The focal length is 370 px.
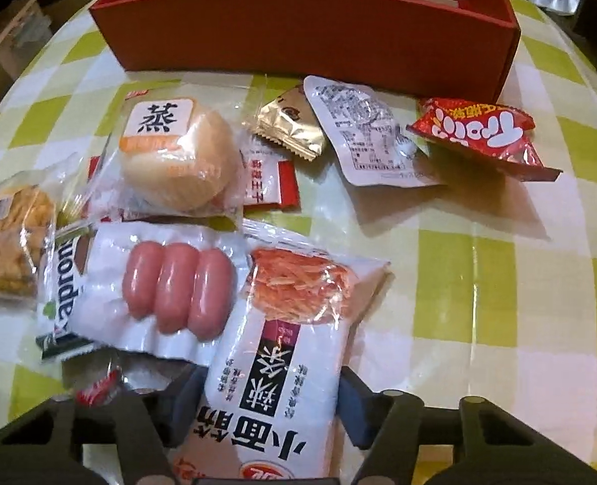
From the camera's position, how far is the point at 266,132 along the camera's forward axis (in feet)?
0.670

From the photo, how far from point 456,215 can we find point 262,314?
0.377 ft

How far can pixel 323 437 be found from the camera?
12.0 cm

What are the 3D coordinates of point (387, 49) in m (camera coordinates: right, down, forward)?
(0.053, -0.113, 0.195)

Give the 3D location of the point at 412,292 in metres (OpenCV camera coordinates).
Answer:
(0.054, 0.023, 0.173)

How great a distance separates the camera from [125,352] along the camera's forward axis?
169mm

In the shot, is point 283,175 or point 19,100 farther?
point 19,100

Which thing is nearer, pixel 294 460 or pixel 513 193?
pixel 294 460

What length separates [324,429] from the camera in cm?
12.1

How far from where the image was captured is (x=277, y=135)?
0.667 ft

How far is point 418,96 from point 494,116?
6.0cm

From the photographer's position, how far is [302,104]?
0.697 feet

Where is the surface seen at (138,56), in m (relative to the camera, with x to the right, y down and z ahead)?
(-0.120, -0.151, 0.252)

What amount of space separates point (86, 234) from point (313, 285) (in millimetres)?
131

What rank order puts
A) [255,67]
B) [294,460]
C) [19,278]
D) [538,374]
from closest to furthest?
[294,460] → [538,374] → [19,278] → [255,67]

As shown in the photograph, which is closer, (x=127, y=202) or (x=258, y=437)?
(x=258, y=437)

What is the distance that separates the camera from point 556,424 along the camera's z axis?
136 mm

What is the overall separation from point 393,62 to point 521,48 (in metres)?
0.163

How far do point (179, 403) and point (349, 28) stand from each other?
20.6cm

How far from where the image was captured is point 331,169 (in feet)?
0.680

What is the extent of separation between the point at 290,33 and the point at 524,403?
0.239 meters

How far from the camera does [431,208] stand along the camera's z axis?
0.192 meters

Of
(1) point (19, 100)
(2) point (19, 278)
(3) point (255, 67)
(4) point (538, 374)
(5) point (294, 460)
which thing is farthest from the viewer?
(1) point (19, 100)
